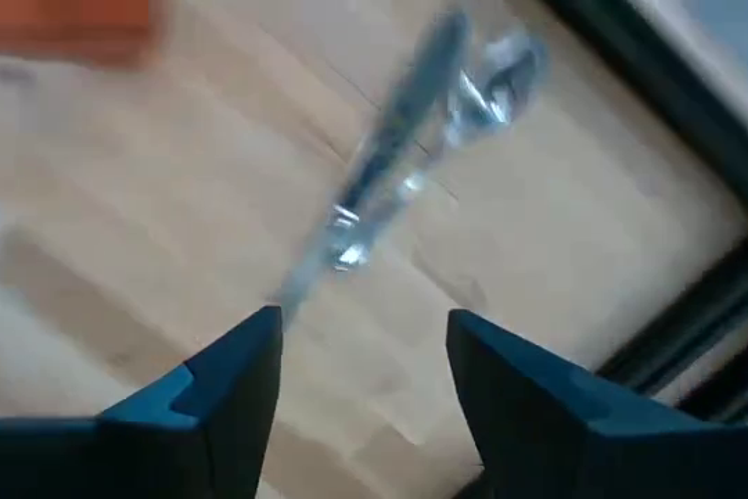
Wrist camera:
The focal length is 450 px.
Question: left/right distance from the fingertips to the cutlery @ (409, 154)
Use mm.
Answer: I'd say 34 mm to the right.

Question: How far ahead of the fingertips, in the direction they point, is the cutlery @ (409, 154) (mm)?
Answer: 150 mm or so.

